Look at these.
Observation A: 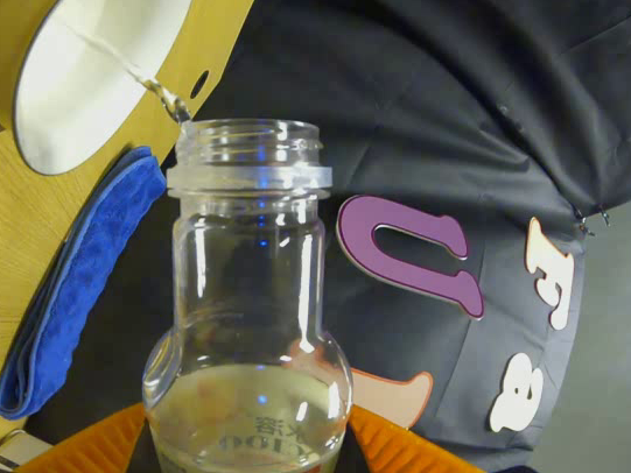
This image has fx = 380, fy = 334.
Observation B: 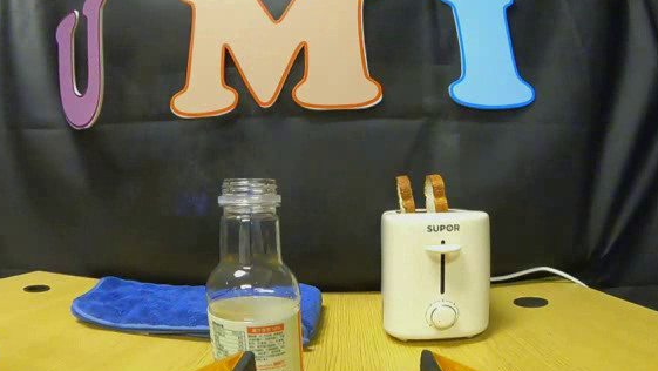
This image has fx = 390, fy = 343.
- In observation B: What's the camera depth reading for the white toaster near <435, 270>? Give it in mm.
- 371 mm
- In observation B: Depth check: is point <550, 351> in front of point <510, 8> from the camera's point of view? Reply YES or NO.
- YES
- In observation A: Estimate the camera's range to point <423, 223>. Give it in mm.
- 789 mm
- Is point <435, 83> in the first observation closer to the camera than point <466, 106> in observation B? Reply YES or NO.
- NO
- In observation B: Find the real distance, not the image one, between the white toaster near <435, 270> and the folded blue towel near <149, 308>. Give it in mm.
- 364 mm
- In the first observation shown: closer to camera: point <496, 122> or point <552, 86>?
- point <552, 86>
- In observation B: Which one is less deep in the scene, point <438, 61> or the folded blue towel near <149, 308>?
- the folded blue towel near <149, 308>
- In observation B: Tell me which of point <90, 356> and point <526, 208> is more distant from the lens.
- point <526, 208>
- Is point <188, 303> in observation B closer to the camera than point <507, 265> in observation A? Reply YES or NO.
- YES
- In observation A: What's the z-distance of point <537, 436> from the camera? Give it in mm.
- 847 mm
